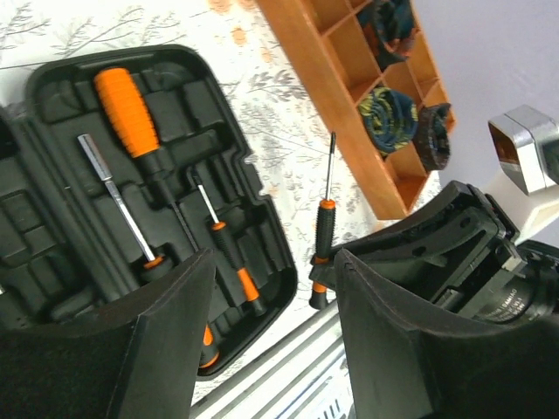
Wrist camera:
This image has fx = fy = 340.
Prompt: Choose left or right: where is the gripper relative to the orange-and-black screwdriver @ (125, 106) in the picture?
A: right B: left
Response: A: right

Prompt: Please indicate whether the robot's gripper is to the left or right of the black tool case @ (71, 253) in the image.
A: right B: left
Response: A: right

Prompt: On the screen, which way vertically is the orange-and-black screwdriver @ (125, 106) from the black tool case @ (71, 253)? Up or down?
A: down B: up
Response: B: up

